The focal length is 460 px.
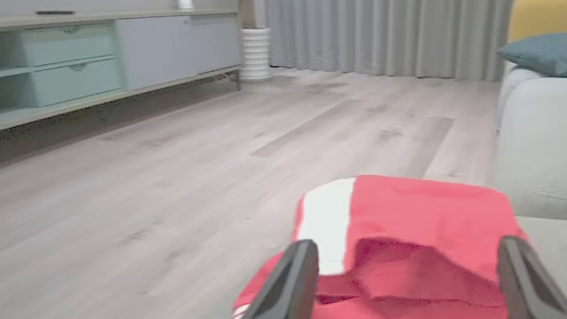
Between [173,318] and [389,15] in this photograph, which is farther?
[389,15]

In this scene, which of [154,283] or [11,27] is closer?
[154,283]

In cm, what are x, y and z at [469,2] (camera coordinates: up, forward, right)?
(120.4, 340.5, 138.6)

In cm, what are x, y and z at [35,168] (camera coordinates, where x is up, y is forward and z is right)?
(-4.4, 191.4, -86.9)

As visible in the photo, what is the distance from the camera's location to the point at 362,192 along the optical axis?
32.9 cm

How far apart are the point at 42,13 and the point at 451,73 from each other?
2645 mm

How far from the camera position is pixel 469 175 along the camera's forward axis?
5.176ft

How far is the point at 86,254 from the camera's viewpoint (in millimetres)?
1254

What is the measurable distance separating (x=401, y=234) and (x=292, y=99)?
2.75m

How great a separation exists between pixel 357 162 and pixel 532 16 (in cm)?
159.5

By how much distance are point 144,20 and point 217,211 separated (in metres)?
1.37

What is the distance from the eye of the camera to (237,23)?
315.3 centimetres

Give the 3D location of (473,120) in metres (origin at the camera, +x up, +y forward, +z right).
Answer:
(0.218, 2.324, 0.990)

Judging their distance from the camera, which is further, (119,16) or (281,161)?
(119,16)

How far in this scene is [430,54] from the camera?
3.63 metres

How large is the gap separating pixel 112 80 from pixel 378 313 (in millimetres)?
2300

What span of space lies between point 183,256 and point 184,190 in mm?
449

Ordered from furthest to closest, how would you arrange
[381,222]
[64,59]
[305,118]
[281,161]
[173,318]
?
1. [305,118]
2. [64,59]
3. [281,161]
4. [173,318]
5. [381,222]

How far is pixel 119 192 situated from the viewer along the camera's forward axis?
1.64 metres

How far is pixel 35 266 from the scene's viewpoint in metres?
1.21

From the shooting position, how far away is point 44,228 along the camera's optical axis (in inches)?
55.71

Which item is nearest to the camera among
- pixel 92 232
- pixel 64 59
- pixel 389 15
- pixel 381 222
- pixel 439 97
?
pixel 381 222

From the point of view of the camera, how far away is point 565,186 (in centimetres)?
61.5
